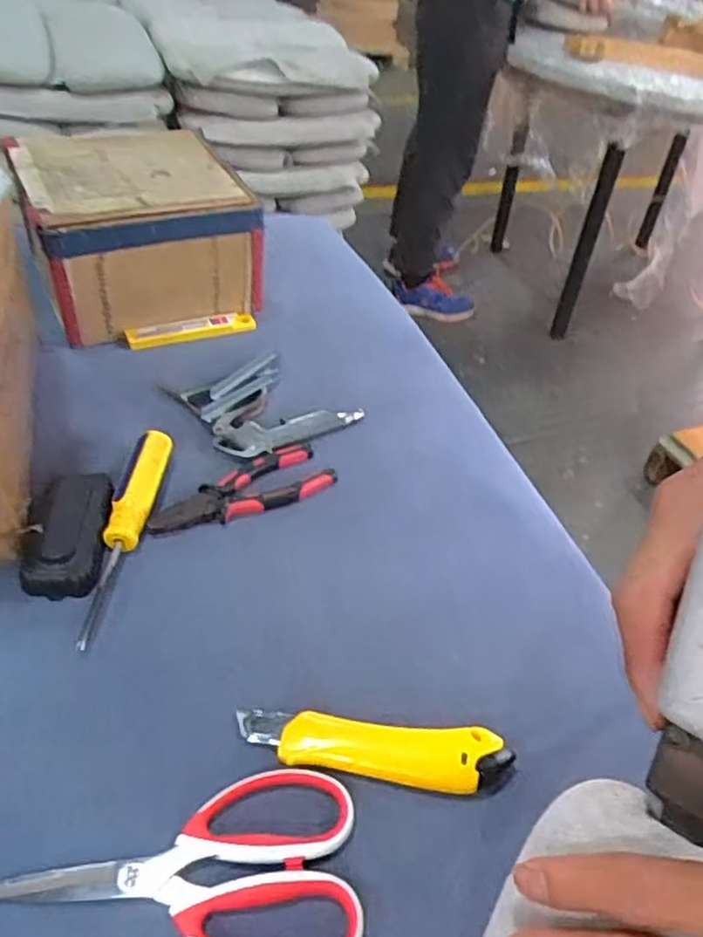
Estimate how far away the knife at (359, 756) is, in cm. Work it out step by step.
Edge pixels: (238, 732), (516, 758)
Physical size across the view: about 16.7 cm
Size in the image = sqrt((516 - 238)^2 + (758 - 732)^2) = 279 px
Focal length: about 700 px
Depth = focal length * physical size / size in the image = 700 * 16.7 / 279 = 41.9 cm
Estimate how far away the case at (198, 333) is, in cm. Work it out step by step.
Edge pixels: (125, 342), (256, 320)
Physical size across the view: about 13.8 cm
Size in the image = sqrt((256 - 125)^2 + (342 - 320)^2) = 133 px
Depth = focal length * physical size / size in the image = 700 * 13.8 / 133 = 72.6 cm
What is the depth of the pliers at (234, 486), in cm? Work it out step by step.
Edge pixels: (151, 535), (331, 468)
Physical size across the view: about 15.4 cm
Size in the image = sqrt((331 - 151)^2 + (535 - 468)^2) = 192 px
Depth = focal length * physical size / size in the image = 700 * 15.4 / 192 = 56.1 cm
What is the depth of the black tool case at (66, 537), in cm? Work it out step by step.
Edge pixels: (74, 474), (54, 601)
Physical size across the view: about 9.4 cm
Size in the image = sqrt((74 - 54)^2 + (601 - 474)^2) = 129 px
Depth = focal length * physical size / size in the image = 700 * 9.4 / 129 = 51.0 cm
